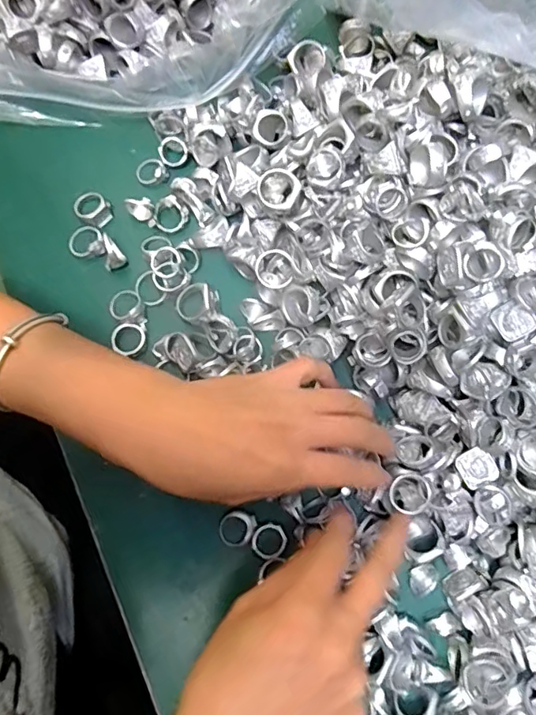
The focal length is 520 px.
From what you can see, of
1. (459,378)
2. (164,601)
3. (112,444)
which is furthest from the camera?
(164,601)

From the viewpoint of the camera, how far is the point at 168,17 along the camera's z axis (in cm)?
36.2

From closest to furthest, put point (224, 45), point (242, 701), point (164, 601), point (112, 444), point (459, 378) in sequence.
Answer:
point (242, 701), point (112, 444), point (459, 378), point (164, 601), point (224, 45)

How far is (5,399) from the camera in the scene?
286mm

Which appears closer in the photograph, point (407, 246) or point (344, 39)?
point (407, 246)

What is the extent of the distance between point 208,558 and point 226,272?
0.189m

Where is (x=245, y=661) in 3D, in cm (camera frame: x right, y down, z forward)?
(-0.9, 13.1, 23.6)

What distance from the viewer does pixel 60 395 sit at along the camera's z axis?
0.890 feet

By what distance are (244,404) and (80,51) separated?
30.2 cm

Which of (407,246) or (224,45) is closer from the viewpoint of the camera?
(407,246)

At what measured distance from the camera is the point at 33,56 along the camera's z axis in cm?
36.7

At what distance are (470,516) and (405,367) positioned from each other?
96 millimetres

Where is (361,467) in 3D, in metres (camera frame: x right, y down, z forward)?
(0.051, 0.057, 0.280)

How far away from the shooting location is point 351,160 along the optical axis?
0.325m

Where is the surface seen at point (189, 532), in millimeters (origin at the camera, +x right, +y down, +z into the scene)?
(-48, 108, 338)

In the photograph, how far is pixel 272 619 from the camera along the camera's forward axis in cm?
24.1

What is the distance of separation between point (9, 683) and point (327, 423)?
19.7cm

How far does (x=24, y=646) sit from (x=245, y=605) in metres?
0.130

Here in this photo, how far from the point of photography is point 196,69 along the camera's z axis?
37.7 cm

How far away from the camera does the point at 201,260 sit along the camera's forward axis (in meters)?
0.364

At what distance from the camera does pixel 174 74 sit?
0.377 metres

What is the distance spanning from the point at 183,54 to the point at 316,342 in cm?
23.4
